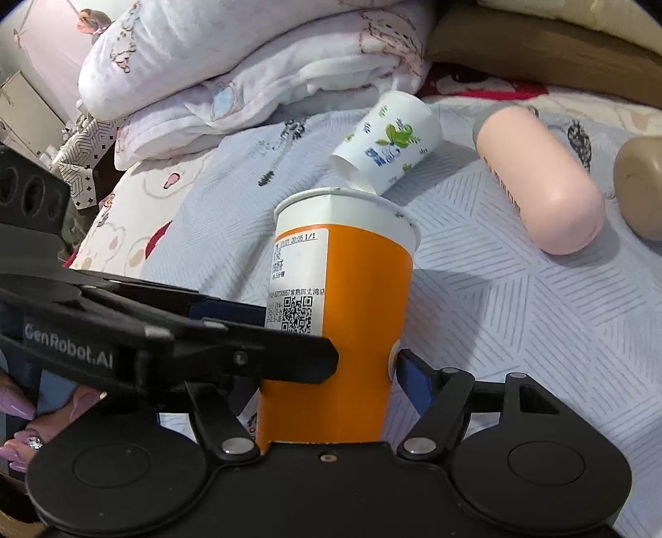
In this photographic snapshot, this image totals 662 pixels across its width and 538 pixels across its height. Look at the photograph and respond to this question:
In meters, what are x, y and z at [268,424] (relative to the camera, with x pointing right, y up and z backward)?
(-0.025, -0.056, -0.116)

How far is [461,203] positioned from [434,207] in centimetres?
2.2

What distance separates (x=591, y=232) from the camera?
136 millimetres

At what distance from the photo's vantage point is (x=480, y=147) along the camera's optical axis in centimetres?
19.7

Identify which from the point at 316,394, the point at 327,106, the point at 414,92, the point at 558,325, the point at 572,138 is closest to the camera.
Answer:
the point at 316,394

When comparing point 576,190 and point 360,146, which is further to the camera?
point 360,146

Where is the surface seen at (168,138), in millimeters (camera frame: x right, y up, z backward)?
(-284, 263, -443)

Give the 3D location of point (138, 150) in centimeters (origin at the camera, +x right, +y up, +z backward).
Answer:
(-37.1, 26.7, -47.1)

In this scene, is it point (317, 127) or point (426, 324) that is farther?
point (317, 127)

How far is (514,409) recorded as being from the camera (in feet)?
0.207

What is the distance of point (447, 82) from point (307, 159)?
0.814 feet

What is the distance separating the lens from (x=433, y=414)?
0.222 feet

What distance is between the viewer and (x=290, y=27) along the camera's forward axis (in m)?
0.276

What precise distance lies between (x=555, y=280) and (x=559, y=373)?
2.46 inches

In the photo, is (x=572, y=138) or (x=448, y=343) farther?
(x=572, y=138)

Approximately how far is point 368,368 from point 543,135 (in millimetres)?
190

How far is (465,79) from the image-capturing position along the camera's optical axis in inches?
13.35

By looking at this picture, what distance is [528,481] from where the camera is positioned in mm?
39

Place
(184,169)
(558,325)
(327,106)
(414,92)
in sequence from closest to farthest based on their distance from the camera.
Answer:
(558,325), (414,92), (327,106), (184,169)

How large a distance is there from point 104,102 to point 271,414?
617 millimetres

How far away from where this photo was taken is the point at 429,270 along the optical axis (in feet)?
0.667

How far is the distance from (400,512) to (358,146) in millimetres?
228

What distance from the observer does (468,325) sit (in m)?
0.176
